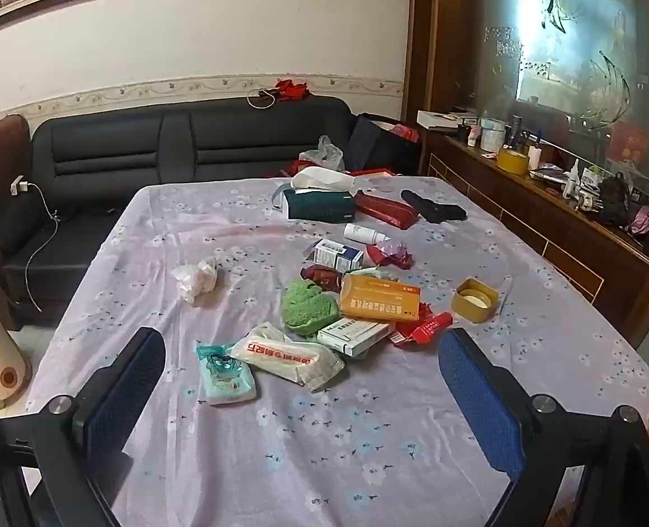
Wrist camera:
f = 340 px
Query: Along the viewing direction, how far away is the cluttered wooden sideboard @ (545, 219), in inches? Roughly is fine.
Result: 32
Query: Along the viewing direction, how far away is the green cloth @ (308, 306), in inches? Roughly is fine.
Result: 17
Query: Along the viewing direction, how far away is the spot at (294, 116), in inches? Roughly is fine.
Result: 64
Query: Along the viewing direction, how far away is the spot at (194, 89), in inches? Roughly is fine.
Result: 64
Query: Along the viewing direction, how far away is the spot at (362, 228), in inches? Roughly is fine.
Result: 26
Query: Along the viewing direction, how far away is the red pouch @ (386, 209), in inches? Roughly is fine.
Result: 31
